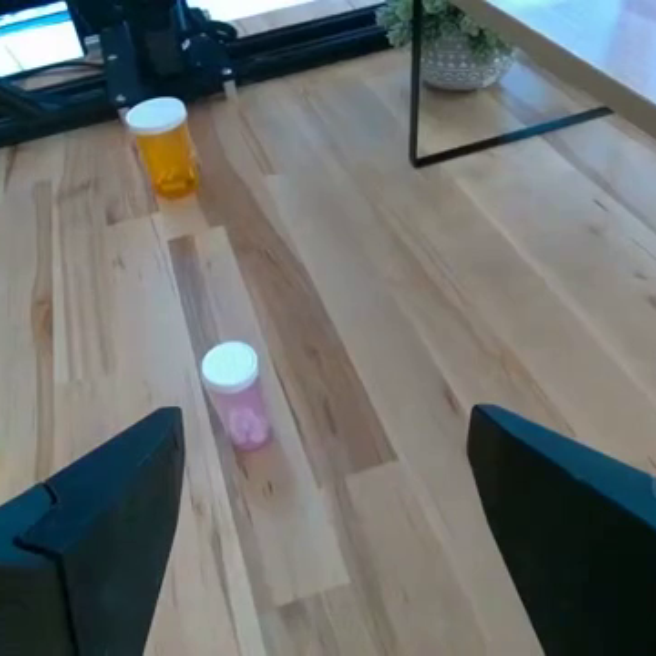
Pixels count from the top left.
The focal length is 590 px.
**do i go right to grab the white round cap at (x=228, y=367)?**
No.

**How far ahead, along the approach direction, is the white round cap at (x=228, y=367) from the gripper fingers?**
Roughly 15.6 centimetres.

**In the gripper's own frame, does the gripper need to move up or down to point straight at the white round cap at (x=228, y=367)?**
Down.

